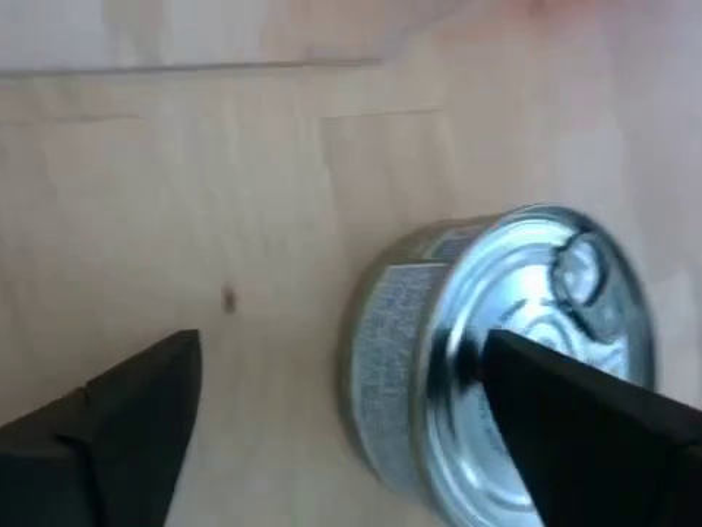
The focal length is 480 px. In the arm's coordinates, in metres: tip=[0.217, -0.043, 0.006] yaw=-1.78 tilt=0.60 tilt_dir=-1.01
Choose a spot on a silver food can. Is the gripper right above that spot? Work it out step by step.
Silver food can: pixel (457, 415)
Where the gripper would land: (310, 342)
Error right in the picture ≈ 0.017 m
Error up in the picture ≈ -0.013 m
Picture right, in the arm's axes = (cos(yaw), sin(yaw)) = (cos(-1.78), sin(-1.78)) = (-0.208, -0.978)
Picture up, in the arm's axes = (-sin(yaw), cos(yaw)) = (0.978, -0.208)
Move = error right × picture right + error up × picture up = 0.017 × (-0.208, -0.978) + (-0.013) × (0.978, -0.208) = (-0.016, -0.014) m
New position = tip + move = (0.217, -0.043) + (-0.016, -0.014) = (0.201, -0.057) m
Length of the move = √((-0.016)² + (-0.014)²) = 0.021 m
Lined up (within 0.02 m)? 0.021 ≥ 0.02, so no
